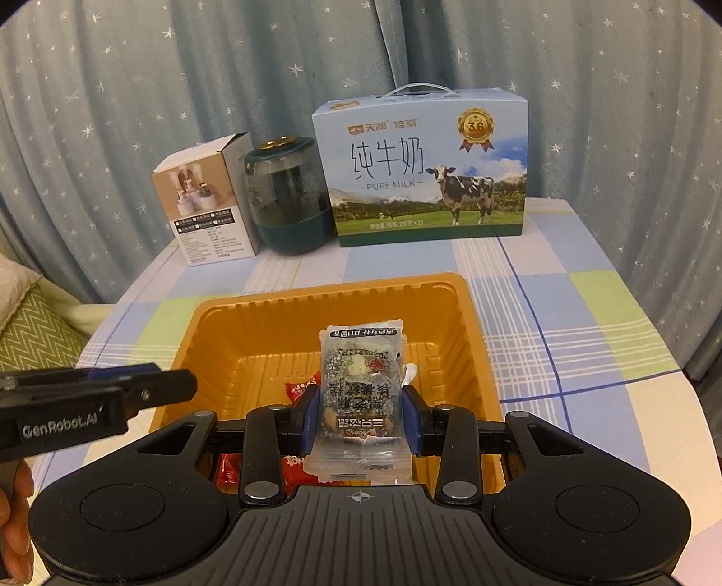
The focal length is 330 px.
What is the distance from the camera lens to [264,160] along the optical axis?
40.1cm

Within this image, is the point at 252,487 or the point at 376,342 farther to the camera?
the point at 376,342

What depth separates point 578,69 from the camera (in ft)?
1.296

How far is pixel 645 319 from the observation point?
292mm

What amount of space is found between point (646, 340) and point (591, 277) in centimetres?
11.9

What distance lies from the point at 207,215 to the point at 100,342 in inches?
10.76

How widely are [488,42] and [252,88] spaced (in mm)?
448

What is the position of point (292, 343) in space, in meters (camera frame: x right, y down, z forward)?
(-0.070, 0.032, 0.344)

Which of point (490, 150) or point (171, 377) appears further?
point (490, 150)

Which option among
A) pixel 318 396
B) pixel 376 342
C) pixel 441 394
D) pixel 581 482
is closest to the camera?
pixel 581 482

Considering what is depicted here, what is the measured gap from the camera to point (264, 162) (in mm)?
401

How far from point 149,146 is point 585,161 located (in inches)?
37.56

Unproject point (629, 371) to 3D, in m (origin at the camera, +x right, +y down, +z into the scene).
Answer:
(0.273, 0.060, 0.259)

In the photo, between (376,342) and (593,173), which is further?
(593,173)

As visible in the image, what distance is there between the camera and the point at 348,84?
452mm

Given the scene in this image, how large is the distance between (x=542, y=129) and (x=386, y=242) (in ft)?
1.254

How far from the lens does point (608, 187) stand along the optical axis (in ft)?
1.774

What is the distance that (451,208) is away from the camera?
0.436m

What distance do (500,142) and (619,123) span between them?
37.7cm

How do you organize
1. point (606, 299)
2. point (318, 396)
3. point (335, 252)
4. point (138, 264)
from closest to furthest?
point (318, 396) → point (606, 299) → point (335, 252) → point (138, 264)

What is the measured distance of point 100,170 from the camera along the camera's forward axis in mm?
616

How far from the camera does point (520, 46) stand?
40.2 centimetres

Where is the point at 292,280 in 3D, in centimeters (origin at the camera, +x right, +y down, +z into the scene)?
(-9.4, -4.4, 45.7)
